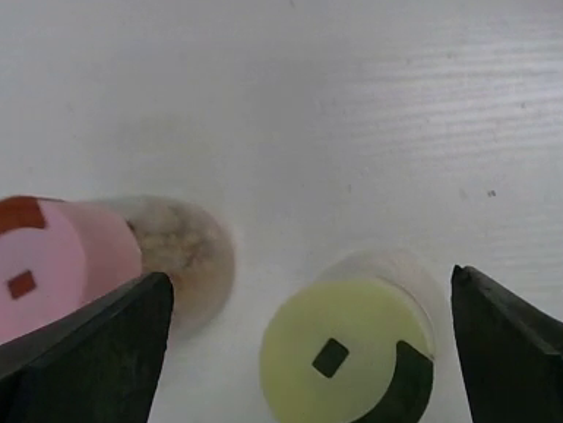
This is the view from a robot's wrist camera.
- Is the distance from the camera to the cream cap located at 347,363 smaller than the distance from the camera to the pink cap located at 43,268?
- yes
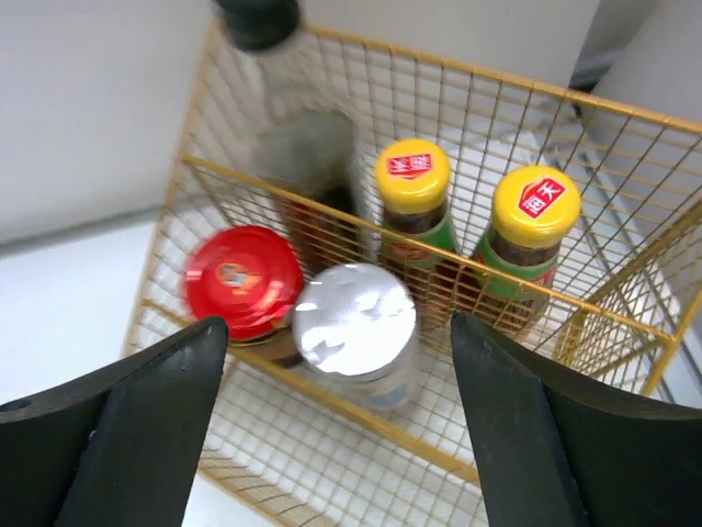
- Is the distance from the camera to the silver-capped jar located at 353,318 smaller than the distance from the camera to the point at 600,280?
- yes
